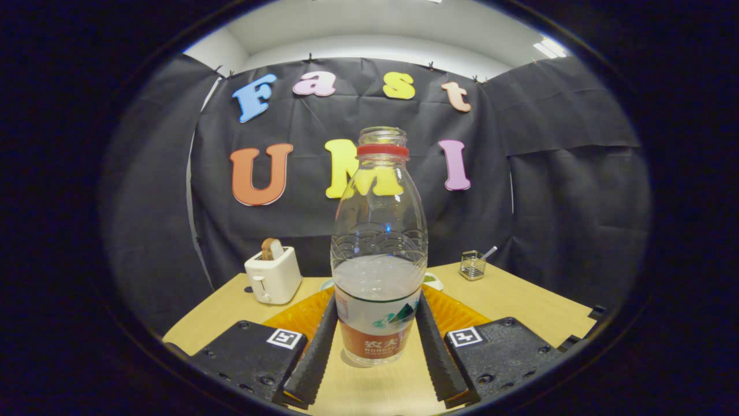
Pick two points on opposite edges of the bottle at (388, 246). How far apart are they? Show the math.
True span: about 5.4 cm
Endpoints: (331, 244), (426, 248)
Apparent span = sqrt((426 - 331)^2 + (248 - 244)^2) = 95 px
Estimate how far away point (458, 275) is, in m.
0.65
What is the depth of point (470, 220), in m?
0.91
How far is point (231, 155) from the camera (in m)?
0.66
